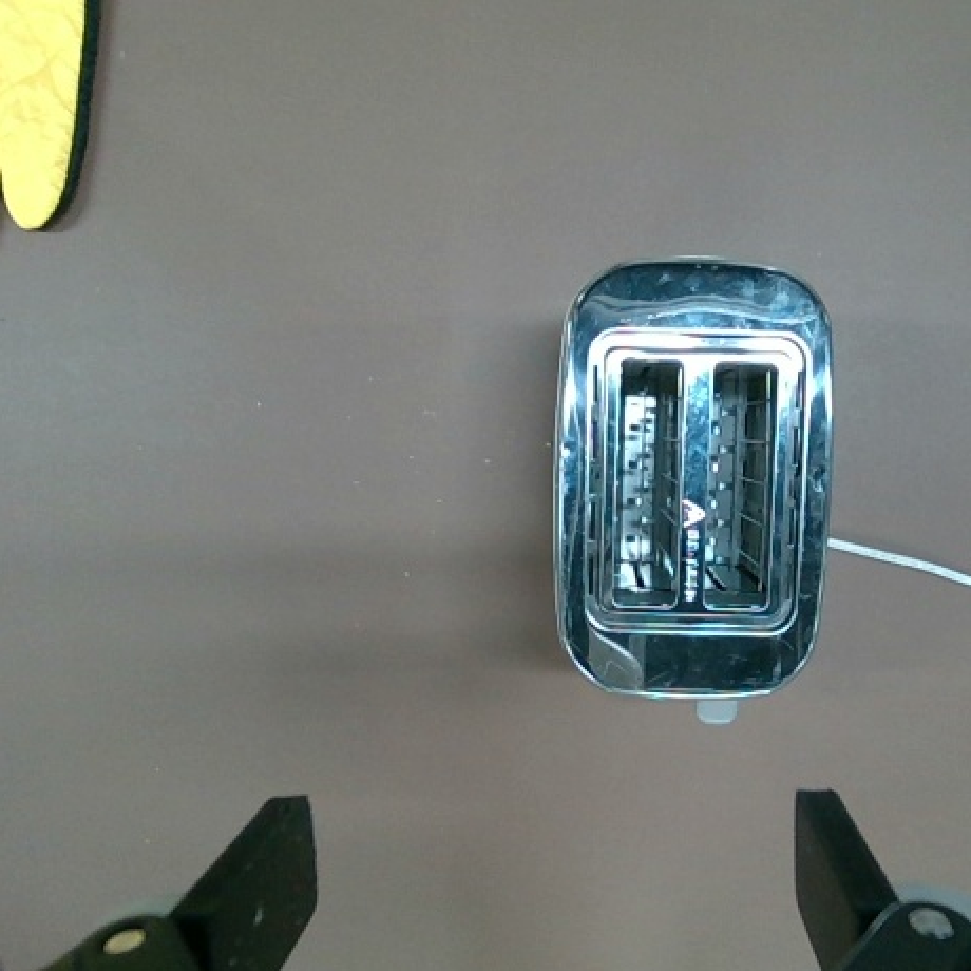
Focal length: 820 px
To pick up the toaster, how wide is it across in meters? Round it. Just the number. 0.16
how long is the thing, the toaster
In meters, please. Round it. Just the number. 0.25
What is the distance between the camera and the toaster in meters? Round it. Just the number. 0.45
